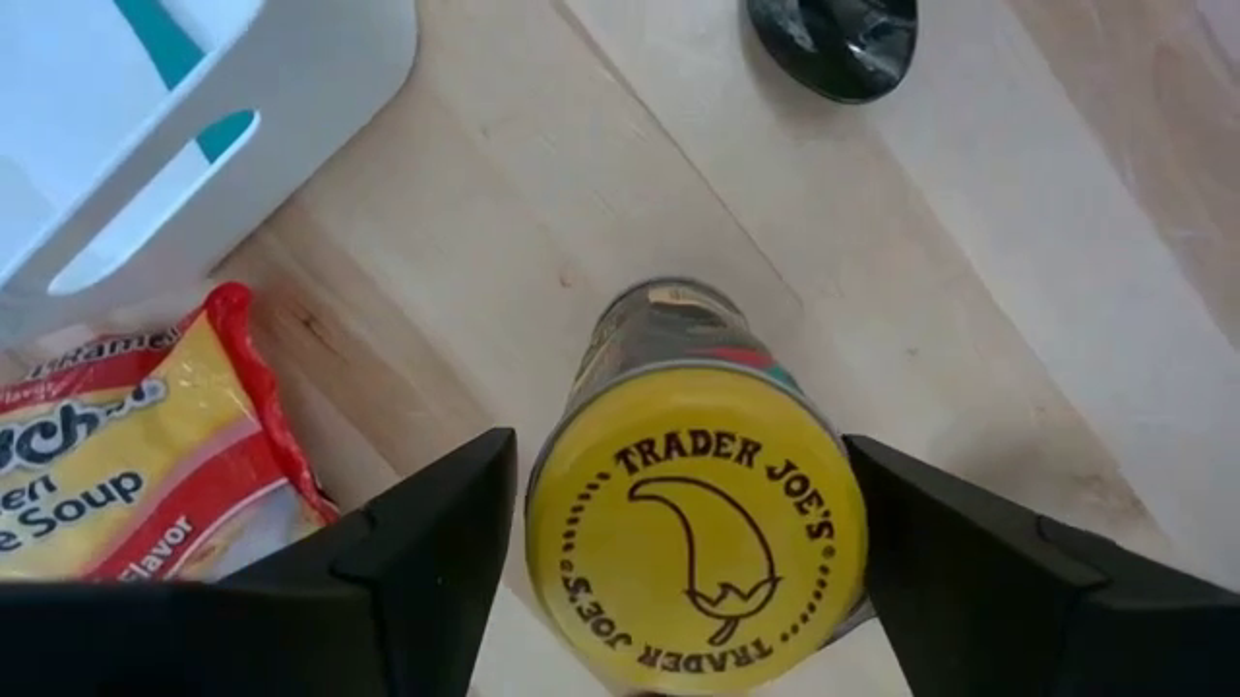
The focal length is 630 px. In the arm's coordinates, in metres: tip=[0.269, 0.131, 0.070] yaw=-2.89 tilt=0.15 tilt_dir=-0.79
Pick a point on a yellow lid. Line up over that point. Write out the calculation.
Yellow lid: at (696, 519)
Going straight down, the gripper lands at: (680, 456)
Offset right in the image ~ 0.002 m
Offset up in the image ~ 0.003 m
Image right, in the arm's axes = (cos(yaw), sin(yaw)) = (cos(-2.89), sin(-2.89)) = (-0.969, -0.249)
Image up, in the arm's axes = (-sin(yaw), cos(yaw)) = (0.249, -0.969)
Move = offset right * image right + offset up * image up = 0.002 * (-0.969, -0.249) + 0.003 * (0.249, -0.969) = (-0.001, -0.003) m
New position = tip + move = (0.269, 0.131) + (-0.001, -0.003) = (0.268, 0.128) m
Distance to move = sqrt((-0.001)**2 + (-0.003)**2) = 0.003 m
Lined up before the move (within 0.02 m)? 0.003 < 0.02, so yes
